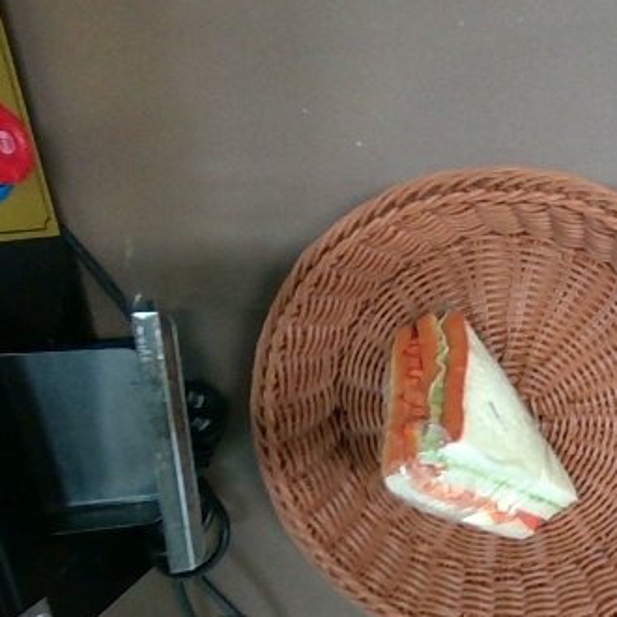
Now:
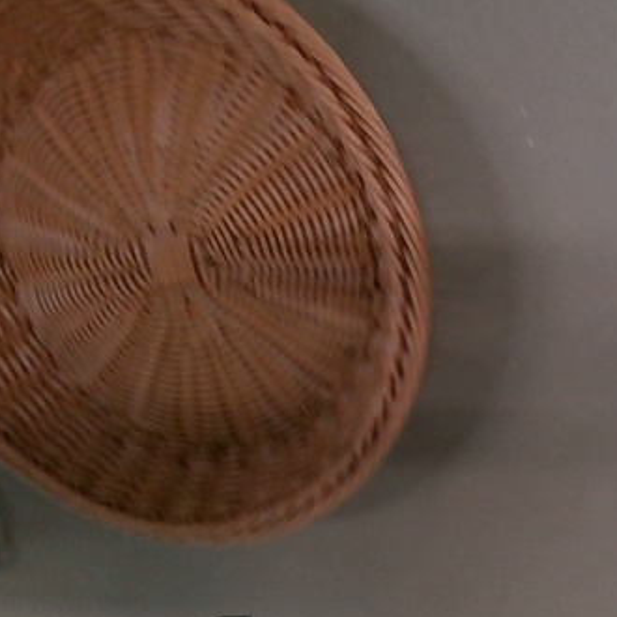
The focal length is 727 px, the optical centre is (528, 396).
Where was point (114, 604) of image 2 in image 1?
out of view
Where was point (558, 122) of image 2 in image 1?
out of view
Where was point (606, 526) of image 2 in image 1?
out of view
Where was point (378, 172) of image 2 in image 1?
out of view
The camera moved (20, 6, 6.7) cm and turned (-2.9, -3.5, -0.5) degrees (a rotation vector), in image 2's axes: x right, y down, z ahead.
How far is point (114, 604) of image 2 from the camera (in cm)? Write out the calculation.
Match in image 1: out of view, so can't triangulate
Depth: about 49.1 cm
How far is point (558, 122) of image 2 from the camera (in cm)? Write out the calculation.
Match in image 1: out of view, so can't triangulate
Depth: about 34.6 cm
